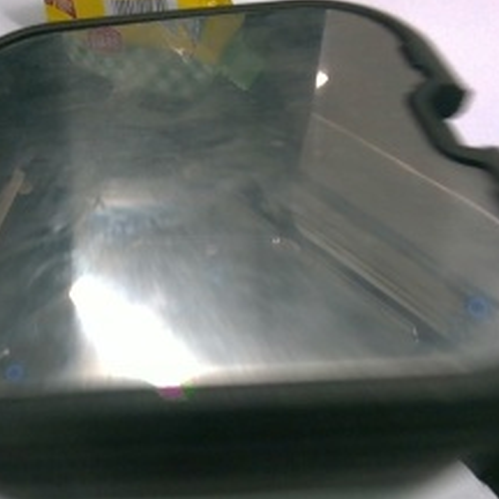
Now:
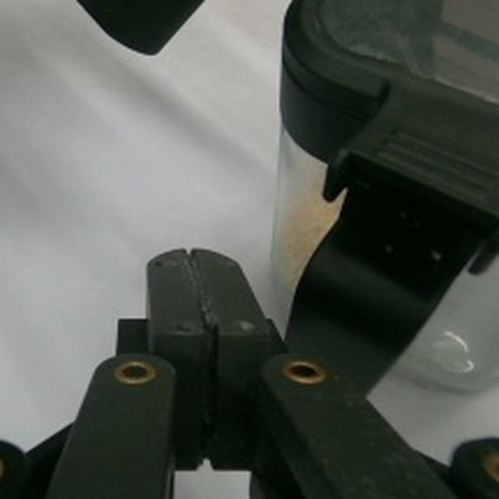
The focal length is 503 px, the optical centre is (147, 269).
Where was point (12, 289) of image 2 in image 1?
out of view
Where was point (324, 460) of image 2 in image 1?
on the gripper
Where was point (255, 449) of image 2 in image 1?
on the gripper
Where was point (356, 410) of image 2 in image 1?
on the gripper
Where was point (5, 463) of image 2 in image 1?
on the gripper
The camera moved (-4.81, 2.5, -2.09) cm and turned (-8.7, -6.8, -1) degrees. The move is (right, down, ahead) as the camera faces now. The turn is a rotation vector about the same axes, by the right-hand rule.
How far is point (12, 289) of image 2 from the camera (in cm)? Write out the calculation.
Match in image 1: out of view, so can't triangulate
Depth by eye ≈ 17.2 cm
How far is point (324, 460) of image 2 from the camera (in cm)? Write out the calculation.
Match in image 1: it moves with the camera, so can't triangulate
Depth by eye ≈ 5.4 cm
